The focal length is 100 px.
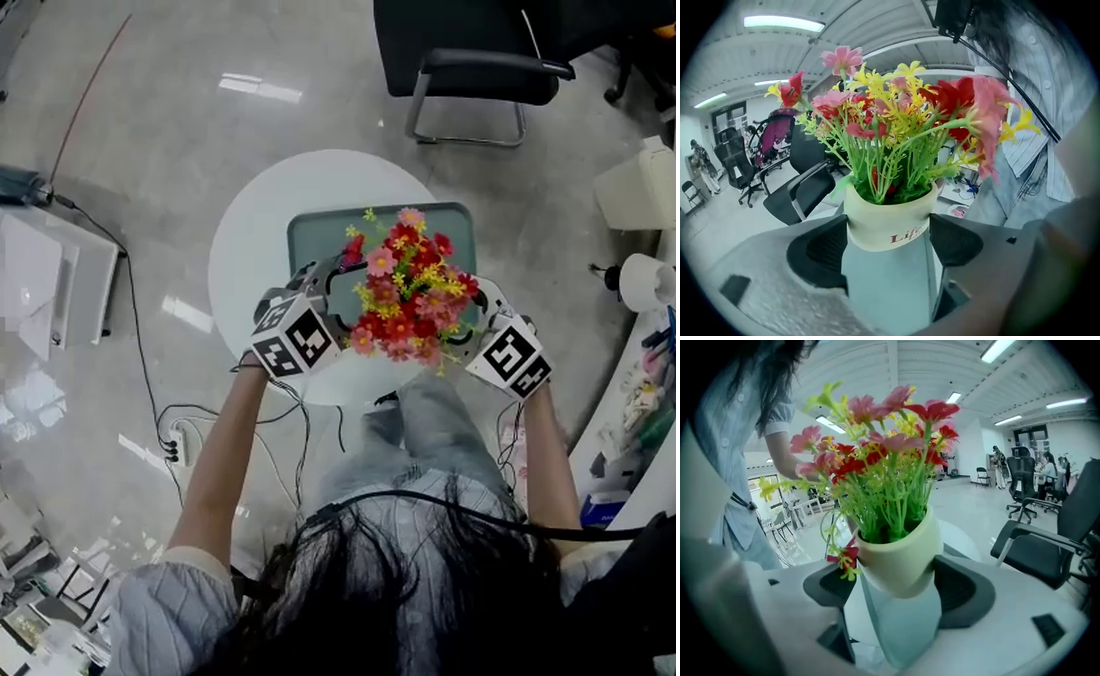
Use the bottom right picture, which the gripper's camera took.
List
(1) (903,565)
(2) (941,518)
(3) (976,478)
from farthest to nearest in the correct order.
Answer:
(3) (976,478)
(2) (941,518)
(1) (903,565)

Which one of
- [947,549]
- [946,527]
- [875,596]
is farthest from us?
[946,527]

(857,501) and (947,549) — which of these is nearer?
(857,501)

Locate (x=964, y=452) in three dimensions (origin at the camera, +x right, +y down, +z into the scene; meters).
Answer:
(3.249, -2.488, 3.643)

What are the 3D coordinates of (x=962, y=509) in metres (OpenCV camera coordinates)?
(1.510, 0.066, 1.921)

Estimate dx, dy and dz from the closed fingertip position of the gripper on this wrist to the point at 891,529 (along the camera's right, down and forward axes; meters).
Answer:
(0.005, -0.033, -0.020)

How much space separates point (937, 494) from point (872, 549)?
3.490 meters

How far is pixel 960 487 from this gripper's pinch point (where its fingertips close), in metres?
4.441

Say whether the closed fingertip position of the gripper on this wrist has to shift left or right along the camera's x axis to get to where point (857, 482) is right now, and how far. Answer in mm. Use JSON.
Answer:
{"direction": "left", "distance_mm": 21}

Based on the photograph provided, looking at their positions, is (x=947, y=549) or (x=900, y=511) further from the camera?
(x=947, y=549)

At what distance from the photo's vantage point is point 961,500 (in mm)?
2359

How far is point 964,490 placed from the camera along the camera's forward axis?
3.049 metres

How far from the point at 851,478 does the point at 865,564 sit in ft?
0.238

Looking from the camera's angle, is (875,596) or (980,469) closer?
(875,596)

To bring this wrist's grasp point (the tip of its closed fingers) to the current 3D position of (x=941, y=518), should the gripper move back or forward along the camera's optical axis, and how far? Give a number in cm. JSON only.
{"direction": "forward", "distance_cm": 171.1}

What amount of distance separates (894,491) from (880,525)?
1.36 inches

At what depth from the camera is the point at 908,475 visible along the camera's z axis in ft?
0.244

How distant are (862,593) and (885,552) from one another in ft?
0.685

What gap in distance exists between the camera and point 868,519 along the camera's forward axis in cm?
8.5

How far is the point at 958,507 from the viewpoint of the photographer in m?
2.081

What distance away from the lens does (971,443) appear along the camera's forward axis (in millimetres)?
3083

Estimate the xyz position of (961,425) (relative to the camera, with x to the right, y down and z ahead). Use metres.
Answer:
(2.932, -3.526, 3.069)

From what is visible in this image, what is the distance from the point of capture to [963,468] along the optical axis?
4.008 meters

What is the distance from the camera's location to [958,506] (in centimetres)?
210.4

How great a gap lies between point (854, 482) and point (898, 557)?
6.4 cm

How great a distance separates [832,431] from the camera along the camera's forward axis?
2372 millimetres

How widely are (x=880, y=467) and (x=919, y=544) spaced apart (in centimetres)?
6.3
